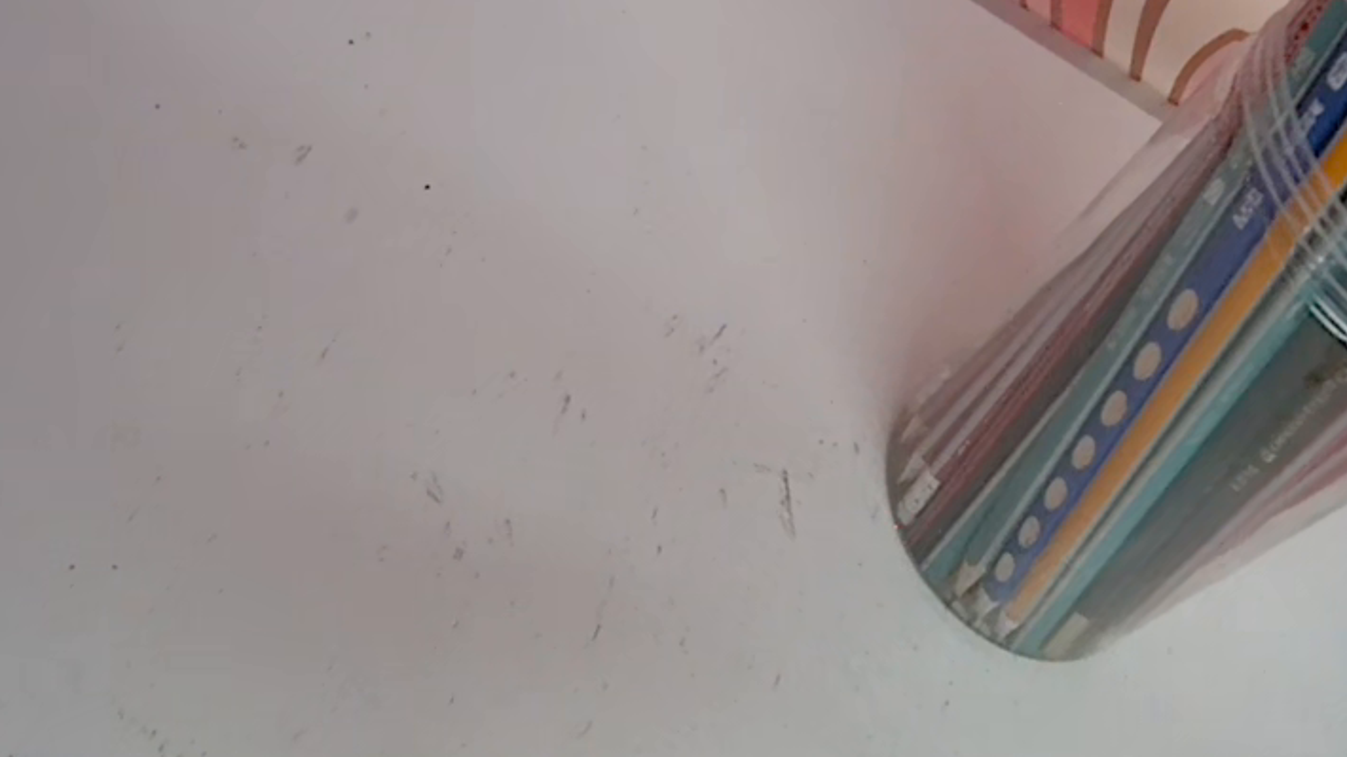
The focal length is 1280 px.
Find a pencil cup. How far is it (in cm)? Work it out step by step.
Location: (1224, 372)
Endpoints: (1072, 232), (1284, 535)
Span in the image = √((1284 − 1072)² + (535 − 232)²) = 370 px
True span ≈ 7.6 cm
Distance = focal length × true span ÷ span in the image = 1280 × 7.6 ÷ 370 = 26.3 cm
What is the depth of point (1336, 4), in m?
0.21
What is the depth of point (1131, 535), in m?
0.28
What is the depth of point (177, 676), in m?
0.24
